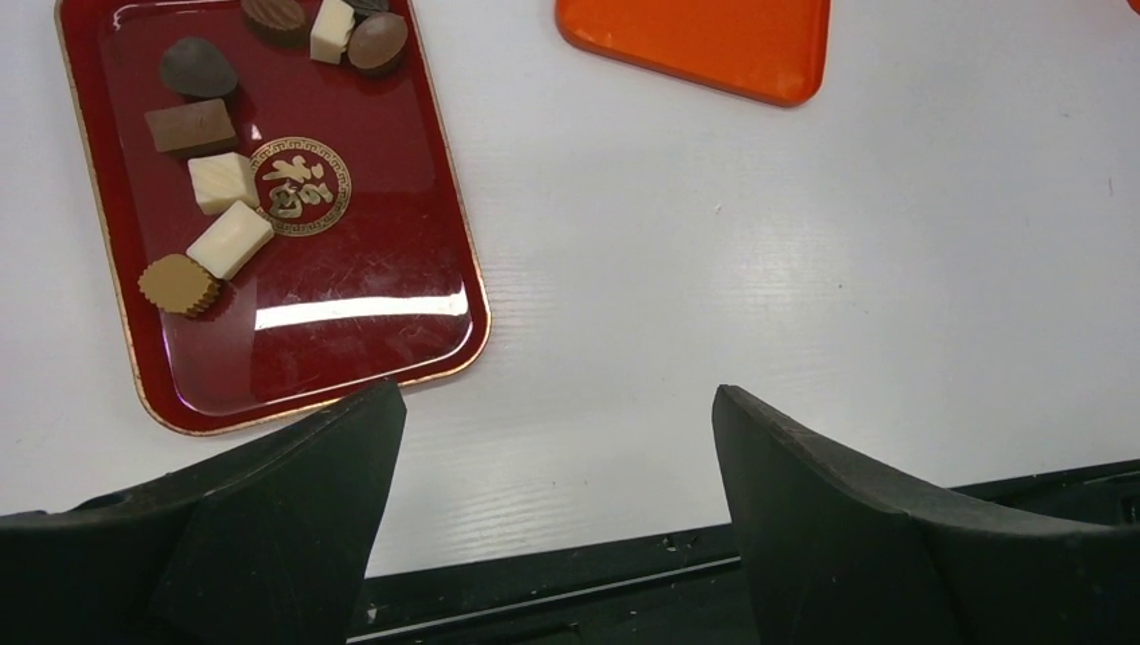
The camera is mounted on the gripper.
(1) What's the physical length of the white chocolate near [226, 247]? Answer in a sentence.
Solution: Measured end to end, the white chocolate near [226, 247] is approximately 3.5 centimetres.
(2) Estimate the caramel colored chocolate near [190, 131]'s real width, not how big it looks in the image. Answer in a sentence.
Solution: To grasp the caramel colored chocolate near [190, 131], the gripper must open about 2.4 centimetres.
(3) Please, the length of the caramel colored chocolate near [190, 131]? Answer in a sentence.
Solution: The physical length of the caramel colored chocolate near [190, 131] comes to roughly 3.6 centimetres.
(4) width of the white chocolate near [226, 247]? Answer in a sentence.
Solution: To fit around the white chocolate near [226, 247], the fingers should spread 2.4 centimetres.
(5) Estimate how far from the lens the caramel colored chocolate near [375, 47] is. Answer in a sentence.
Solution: Looking through the camera, the caramel colored chocolate near [375, 47] is about 31.2 centimetres away.
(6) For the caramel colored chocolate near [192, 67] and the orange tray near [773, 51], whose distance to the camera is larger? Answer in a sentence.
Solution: As for the caramel colored chocolate near [192, 67] and the orange tray near [773, 51], the farther away is the orange tray.
